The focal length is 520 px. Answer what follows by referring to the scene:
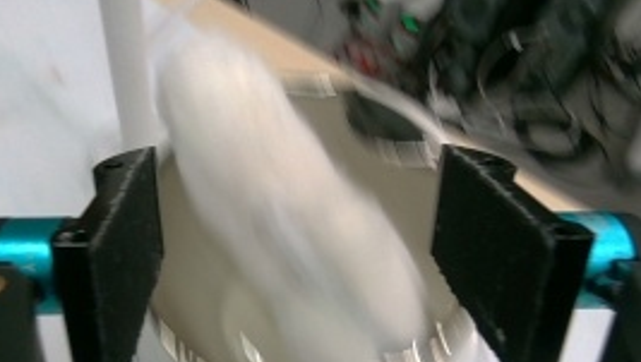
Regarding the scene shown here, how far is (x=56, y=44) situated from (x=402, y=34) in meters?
1.47

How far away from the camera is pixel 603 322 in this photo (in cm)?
27.8

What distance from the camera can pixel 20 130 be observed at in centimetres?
32.3

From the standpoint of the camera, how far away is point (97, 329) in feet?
0.24

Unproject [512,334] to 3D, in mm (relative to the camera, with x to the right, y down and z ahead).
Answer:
(31, 25, 87)

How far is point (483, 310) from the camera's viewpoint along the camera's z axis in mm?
96

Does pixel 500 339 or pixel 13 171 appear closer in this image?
pixel 500 339

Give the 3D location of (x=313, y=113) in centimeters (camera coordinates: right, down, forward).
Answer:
(-0.4, -2.6, 21.0)

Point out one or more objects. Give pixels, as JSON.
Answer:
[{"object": "white fluffy wad", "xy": [277, 226]}]

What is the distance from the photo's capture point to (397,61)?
164.8cm

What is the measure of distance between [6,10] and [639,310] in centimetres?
49.7

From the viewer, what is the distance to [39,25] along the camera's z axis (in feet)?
1.36

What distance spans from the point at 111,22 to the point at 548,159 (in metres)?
1.32

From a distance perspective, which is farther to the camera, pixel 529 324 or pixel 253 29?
pixel 253 29

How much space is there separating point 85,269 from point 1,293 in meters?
0.01

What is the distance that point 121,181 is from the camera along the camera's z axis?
0.296ft

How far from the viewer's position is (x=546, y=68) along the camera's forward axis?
152.6cm

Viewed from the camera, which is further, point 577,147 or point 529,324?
point 577,147
